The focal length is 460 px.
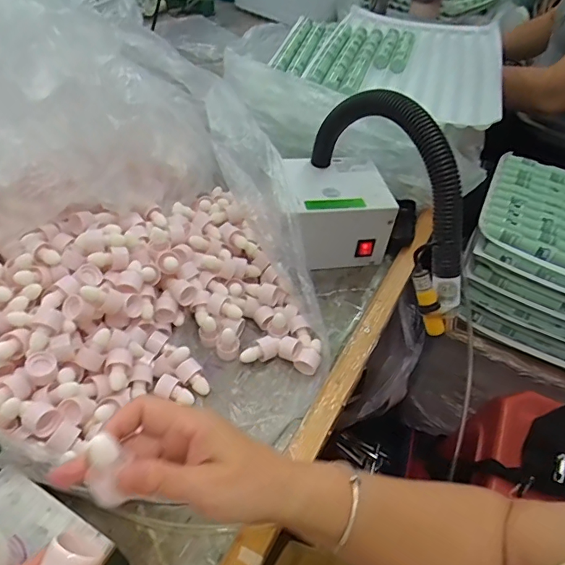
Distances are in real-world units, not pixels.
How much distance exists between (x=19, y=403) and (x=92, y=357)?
7.3 cm

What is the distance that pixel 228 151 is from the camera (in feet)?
1.779

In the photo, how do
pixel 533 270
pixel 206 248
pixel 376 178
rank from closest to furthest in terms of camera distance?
1. pixel 206 248
2. pixel 376 178
3. pixel 533 270

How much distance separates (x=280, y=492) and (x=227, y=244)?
365 mm

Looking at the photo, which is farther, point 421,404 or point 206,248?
point 421,404

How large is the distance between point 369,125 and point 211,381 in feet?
1.337

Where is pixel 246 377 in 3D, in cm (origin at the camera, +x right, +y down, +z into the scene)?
(-4.1, 10.7, 51.9)

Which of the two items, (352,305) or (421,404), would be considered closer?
(352,305)

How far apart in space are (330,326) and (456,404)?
52.6 cm

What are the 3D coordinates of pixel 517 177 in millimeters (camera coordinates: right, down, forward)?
(446, -200, 873)

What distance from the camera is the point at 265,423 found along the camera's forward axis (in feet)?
1.583

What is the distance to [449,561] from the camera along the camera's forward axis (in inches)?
12.61

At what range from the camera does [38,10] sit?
0.382m

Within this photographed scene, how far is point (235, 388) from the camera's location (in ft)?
1.669

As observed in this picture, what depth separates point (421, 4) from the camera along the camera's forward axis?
109.4 cm

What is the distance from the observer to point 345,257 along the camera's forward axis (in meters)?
0.669

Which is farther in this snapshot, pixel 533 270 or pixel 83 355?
pixel 533 270

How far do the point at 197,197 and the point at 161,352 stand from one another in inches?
9.90

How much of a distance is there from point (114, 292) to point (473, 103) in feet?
2.106

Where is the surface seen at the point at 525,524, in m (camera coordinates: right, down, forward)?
(0.175, 0.174, 0.332)

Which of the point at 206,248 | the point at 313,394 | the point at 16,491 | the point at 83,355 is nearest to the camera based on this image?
the point at 16,491

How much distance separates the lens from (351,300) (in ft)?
2.034

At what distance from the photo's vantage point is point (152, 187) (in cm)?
59.3
